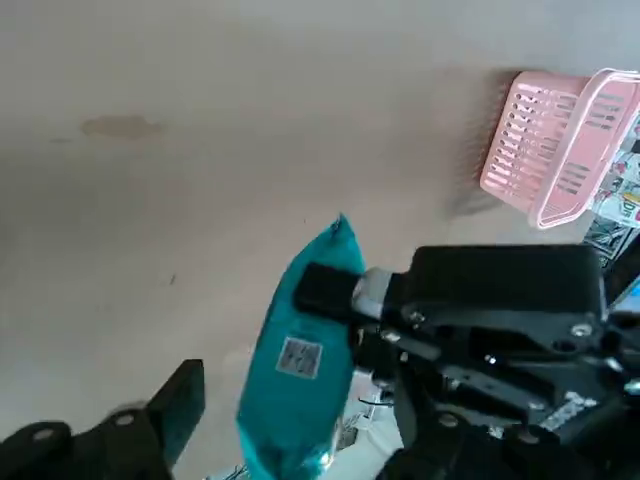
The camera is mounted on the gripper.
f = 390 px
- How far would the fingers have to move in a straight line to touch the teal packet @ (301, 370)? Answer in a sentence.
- From the fingertips, the distance to the teal packet @ (301, 370) comes to 9 millimeters.
